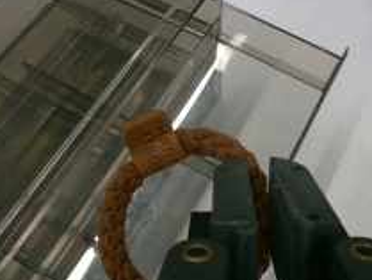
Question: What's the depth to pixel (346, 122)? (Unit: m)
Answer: 0.265

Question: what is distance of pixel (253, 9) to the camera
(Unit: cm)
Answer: 31.9

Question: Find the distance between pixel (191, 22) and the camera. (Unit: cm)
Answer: 18.5

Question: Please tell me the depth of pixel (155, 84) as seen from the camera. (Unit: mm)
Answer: 184

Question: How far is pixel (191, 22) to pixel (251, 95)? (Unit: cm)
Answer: 10.7

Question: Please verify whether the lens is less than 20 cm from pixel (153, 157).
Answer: Yes

